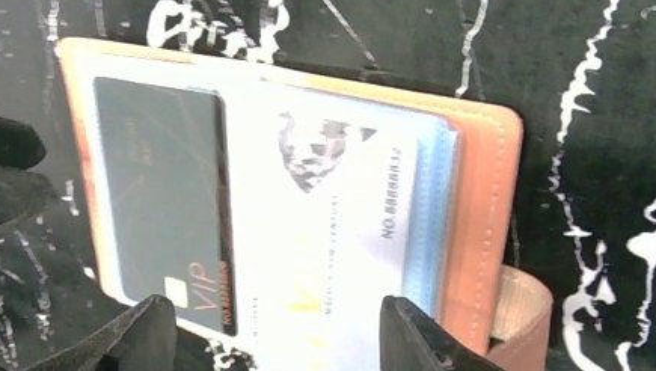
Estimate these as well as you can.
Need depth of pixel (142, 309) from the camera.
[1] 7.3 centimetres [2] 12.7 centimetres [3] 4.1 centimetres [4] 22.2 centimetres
2
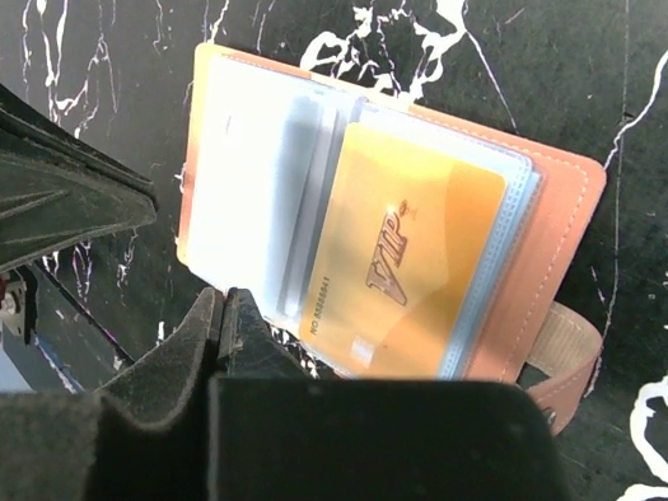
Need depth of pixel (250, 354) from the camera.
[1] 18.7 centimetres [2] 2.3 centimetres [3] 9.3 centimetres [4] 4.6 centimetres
3
